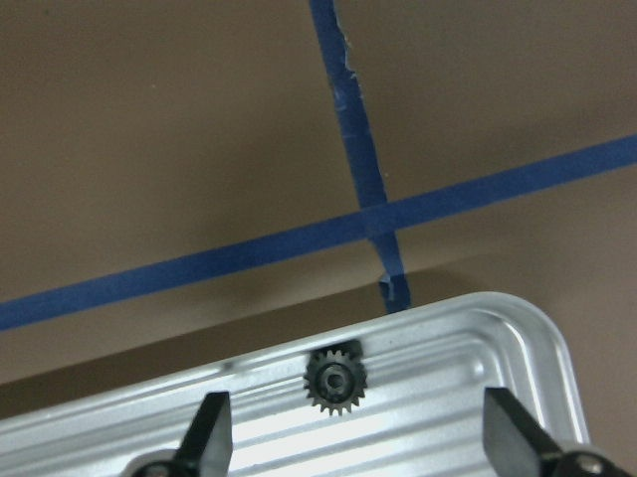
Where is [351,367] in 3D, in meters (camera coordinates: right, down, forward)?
(0.011, 0.044, 0.156)

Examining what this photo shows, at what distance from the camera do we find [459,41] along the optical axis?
0.16m

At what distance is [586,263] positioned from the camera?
0.541 ft

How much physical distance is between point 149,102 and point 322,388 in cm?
11.5

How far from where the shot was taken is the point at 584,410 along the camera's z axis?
0.552ft

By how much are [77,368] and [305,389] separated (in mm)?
83

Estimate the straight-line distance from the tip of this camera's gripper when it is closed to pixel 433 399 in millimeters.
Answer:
29

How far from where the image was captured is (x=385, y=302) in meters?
0.17

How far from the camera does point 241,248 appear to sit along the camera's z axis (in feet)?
0.54

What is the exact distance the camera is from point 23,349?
16.6cm

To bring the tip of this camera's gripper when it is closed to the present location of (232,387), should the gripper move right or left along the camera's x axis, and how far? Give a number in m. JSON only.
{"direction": "left", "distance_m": 0.043}

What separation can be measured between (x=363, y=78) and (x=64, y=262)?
4.90 inches

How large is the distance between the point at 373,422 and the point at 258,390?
0.04 metres

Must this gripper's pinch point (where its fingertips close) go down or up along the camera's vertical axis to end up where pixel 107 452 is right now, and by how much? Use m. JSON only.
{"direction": "down", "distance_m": 0.020}

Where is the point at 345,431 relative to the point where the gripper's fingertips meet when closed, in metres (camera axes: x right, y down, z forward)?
(-0.003, 0.012, 0.007)

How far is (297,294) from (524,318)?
7.8cm

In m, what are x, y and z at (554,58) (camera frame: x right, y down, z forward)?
(0.082, -0.063, 0.161)

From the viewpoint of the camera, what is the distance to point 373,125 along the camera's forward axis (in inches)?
6.38

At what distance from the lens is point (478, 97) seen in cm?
16.2

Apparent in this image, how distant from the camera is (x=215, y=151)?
0.533ft

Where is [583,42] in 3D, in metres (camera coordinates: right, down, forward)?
(0.092, -0.069, 0.160)

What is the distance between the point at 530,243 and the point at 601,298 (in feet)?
0.11
